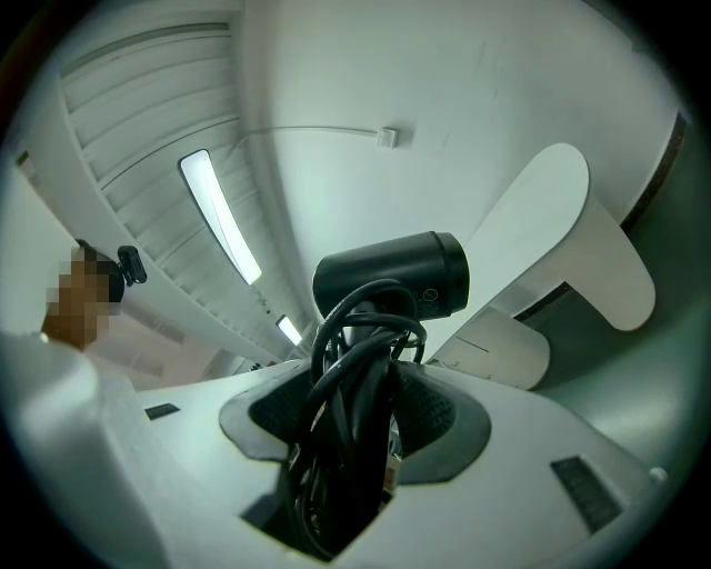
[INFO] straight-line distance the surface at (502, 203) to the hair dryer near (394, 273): 32.5 inches
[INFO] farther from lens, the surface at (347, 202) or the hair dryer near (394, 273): the surface at (347, 202)
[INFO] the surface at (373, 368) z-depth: 3.9 inches
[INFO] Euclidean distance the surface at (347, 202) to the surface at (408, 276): 44.4 inches
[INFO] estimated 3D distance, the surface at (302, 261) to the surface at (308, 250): 11.9 inches
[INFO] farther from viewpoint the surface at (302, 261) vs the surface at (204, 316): the surface at (302, 261)
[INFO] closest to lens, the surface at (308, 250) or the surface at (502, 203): the surface at (502, 203)
